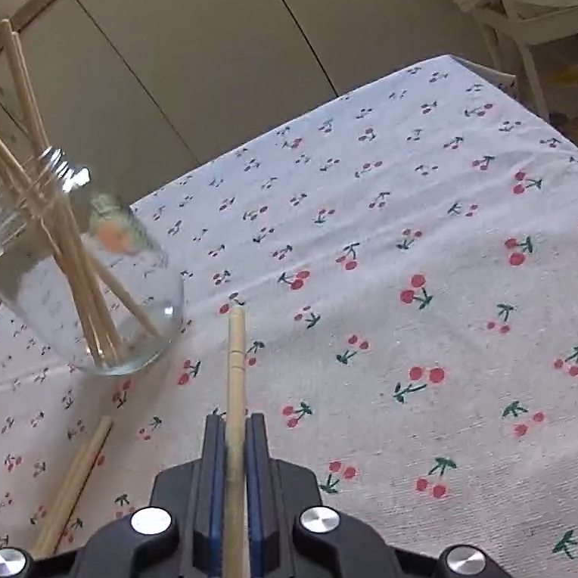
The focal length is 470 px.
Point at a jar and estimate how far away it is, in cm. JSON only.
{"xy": [112, 317], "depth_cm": 24.2}
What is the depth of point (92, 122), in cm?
104.5
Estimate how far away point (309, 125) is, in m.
0.34
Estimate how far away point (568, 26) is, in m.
0.46
